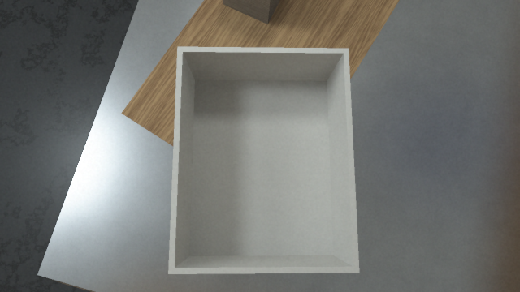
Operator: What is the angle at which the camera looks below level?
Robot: 80 degrees
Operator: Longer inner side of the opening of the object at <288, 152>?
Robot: 21.7 centimeters
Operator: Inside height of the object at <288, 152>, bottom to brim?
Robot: 8.4 centimeters
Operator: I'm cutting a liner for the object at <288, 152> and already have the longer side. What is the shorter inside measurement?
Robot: 17.0 centimeters
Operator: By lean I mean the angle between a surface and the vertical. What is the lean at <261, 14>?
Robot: 0 degrees
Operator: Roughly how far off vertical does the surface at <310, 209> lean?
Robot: 90 degrees
